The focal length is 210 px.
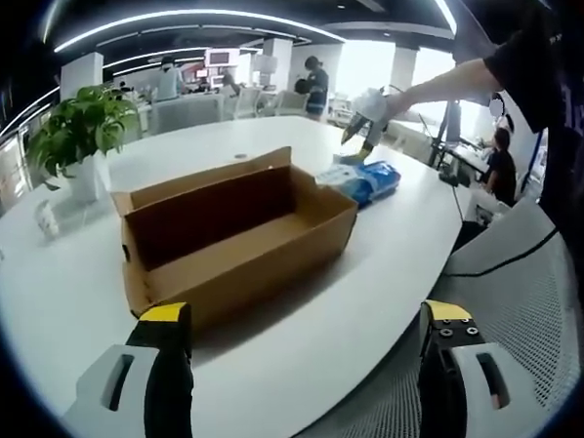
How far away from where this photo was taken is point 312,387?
6.34 inches

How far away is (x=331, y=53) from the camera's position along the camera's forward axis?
4329mm

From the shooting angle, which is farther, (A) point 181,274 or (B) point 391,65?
(B) point 391,65

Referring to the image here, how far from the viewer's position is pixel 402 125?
2.011 meters

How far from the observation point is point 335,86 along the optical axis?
4744 mm

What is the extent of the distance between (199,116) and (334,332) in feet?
4.052

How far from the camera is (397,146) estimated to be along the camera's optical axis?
7.194ft

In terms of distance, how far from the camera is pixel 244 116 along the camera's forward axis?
2581mm

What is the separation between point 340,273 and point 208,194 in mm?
225

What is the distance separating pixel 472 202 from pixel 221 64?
3.639 m

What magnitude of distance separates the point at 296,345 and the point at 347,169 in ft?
1.136

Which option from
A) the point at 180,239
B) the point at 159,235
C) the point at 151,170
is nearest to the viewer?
the point at 159,235

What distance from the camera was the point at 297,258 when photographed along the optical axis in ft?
0.782

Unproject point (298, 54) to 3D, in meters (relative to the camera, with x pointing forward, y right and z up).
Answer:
(4.934, 0.125, 5.130)

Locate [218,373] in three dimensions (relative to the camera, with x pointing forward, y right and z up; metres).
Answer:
(0.164, -0.080, -0.163)

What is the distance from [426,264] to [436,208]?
25.5 centimetres

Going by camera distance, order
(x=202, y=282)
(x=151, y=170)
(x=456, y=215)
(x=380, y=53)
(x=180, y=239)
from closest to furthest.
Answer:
(x=202, y=282) < (x=180, y=239) < (x=456, y=215) < (x=151, y=170) < (x=380, y=53)

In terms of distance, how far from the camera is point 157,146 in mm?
693

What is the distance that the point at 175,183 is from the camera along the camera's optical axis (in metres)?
0.377

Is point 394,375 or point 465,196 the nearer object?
point 394,375

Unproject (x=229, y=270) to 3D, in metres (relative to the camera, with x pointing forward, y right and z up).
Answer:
(0.173, -0.056, -0.045)

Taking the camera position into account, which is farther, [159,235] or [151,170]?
[151,170]

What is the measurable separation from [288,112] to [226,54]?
1588mm
